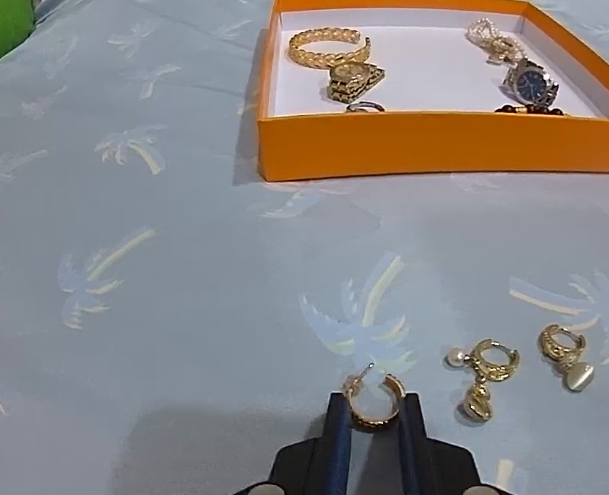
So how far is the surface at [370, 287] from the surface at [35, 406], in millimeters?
The actual distance between the surface at [370, 287] and the surface at [35, 406] is close to 123 mm.
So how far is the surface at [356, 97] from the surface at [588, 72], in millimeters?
The actual distance between the surface at [356, 97] and the surface at [588, 72] is close to 157 mm.
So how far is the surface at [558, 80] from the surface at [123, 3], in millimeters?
The actual distance between the surface at [558, 80] and the surface at [123, 3] is close to 386 mm.
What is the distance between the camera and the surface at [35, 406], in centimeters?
The distance between the lens and the surface at [35, 406] is 13 cm.
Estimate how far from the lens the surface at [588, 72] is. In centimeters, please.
The estimated depth of the surface at [588, 72] from the camera is 25 cm.
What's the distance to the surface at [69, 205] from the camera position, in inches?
The surface at [69, 205] is at a depth of 8 in.
